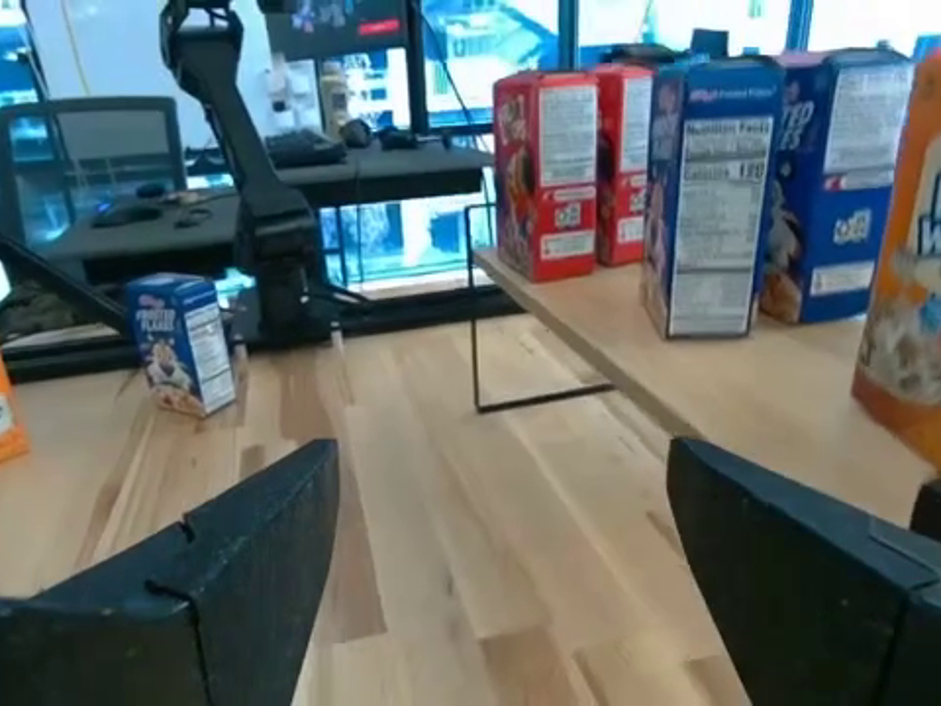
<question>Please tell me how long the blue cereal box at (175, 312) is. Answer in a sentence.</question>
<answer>It's about 12.8 cm long.</answer>
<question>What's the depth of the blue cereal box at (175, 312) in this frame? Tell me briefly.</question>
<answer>Approximately 54.8 cm.</answer>
